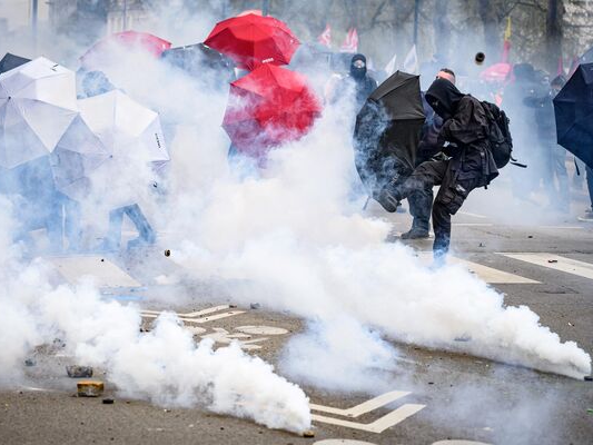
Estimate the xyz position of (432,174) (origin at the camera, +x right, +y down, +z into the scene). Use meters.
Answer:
(1.20, -0.43, 9.50)

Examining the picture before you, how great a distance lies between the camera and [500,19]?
4296 centimetres

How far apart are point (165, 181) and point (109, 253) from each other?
890mm

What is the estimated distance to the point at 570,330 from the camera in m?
7.57

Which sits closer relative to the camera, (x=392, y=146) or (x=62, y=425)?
(x=62, y=425)

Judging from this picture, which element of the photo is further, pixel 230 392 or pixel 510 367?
pixel 510 367

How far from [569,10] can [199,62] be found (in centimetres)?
3268

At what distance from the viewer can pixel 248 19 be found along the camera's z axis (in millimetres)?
13784

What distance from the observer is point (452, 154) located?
9.38 metres

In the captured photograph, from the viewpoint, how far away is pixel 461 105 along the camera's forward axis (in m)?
9.15

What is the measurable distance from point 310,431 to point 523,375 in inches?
68.7

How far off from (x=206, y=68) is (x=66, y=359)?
646 cm

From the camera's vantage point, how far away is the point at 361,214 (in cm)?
1251

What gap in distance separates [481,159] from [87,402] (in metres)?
4.89

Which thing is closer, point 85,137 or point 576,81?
point 85,137

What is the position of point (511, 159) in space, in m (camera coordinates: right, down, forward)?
(1.96, -0.57, 9.85)

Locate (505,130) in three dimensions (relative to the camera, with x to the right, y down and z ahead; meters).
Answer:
(1.81, -0.79, 9.31)

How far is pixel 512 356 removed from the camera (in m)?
6.45

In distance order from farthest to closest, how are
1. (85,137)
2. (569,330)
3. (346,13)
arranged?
(346,13), (85,137), (569,330)

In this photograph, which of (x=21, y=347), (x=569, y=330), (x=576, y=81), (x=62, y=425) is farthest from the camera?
(x=576, y=81)

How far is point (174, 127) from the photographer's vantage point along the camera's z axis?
11456 mm

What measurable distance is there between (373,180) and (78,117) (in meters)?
2.92

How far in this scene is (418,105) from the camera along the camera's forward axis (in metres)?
10.1
